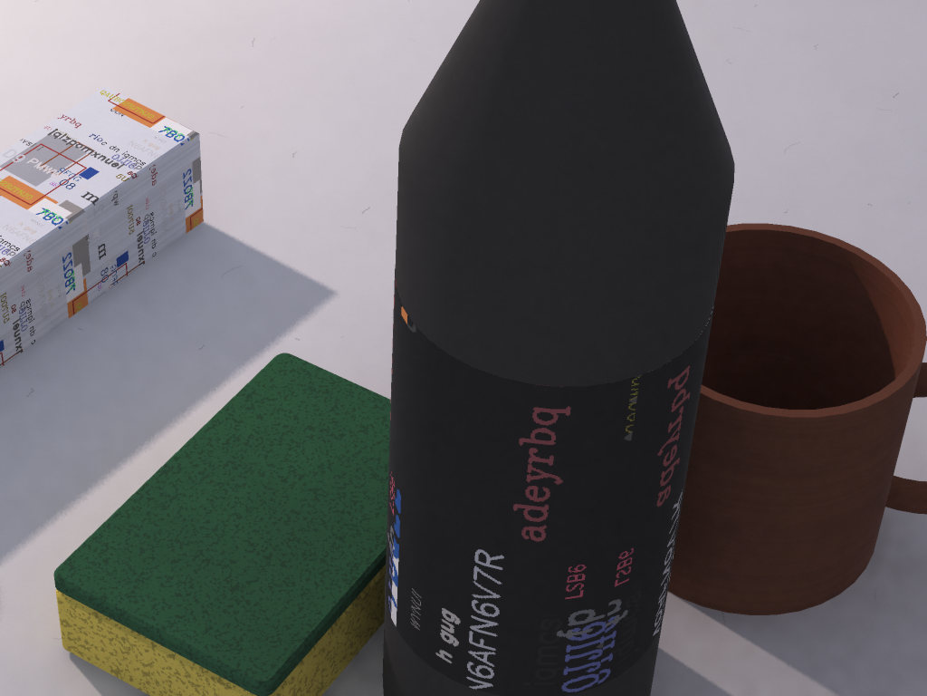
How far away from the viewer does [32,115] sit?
79.6cm

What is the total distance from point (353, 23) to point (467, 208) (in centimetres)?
41.0

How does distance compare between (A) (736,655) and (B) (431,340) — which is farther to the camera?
(A) (736,655)

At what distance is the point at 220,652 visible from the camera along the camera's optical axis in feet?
1.861

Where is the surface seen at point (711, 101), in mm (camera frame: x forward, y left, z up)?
(470, -55, 54)

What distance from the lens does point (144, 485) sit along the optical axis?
2.008ft

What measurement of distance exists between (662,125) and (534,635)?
0.484 ft

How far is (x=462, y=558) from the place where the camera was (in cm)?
52.2

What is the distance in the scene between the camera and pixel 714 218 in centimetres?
46.7

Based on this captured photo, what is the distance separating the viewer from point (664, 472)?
0.513m

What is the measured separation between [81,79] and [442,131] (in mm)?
385

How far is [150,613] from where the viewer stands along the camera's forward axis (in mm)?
576

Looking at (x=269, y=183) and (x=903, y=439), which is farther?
(x=269, y=183)

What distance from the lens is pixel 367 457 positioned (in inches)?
24.59

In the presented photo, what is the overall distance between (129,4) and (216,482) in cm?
30.5

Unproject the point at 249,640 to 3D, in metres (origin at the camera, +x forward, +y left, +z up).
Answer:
(0.571, 0.057, -0.078)

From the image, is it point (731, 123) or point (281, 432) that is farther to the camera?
point (731, 123)
